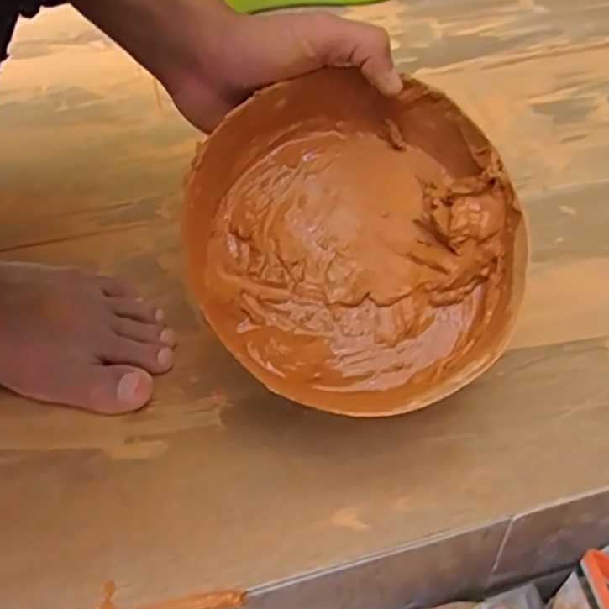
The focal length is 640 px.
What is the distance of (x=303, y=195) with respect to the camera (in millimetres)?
377

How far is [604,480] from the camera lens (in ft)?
1.12

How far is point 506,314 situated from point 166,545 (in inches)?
8.30

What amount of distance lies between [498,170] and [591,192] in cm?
23.8

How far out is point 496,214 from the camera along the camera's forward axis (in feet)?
1.14

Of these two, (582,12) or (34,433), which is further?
(582,12)

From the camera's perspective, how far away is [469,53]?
2.390ft

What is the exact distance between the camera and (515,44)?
29.73 inches

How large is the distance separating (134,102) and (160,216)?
7.78 inches

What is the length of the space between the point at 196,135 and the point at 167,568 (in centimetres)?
42.2

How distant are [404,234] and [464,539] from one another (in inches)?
6.80

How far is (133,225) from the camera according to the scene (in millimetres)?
511

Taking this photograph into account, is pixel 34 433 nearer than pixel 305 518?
No

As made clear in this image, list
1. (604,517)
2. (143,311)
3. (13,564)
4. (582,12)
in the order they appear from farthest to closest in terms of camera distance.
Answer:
1. (582,12)
2. (143,311)
3. (604,517)
4. (13,564)

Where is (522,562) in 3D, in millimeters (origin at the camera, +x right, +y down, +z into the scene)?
(132, 157, 383)

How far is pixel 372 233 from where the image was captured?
375 millimetres

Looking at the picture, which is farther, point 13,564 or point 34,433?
point 34,433

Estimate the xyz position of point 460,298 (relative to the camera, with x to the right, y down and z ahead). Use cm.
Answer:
(8.9, -0.3, 36.3)

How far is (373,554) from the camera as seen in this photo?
0.32 metres

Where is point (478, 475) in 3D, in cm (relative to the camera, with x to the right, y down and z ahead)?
(9.6, 9.4, 34.7)

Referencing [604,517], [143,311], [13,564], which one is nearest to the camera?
[13,564]

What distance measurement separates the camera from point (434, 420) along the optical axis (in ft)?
1.23

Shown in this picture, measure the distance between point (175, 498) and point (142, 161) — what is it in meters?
0.35
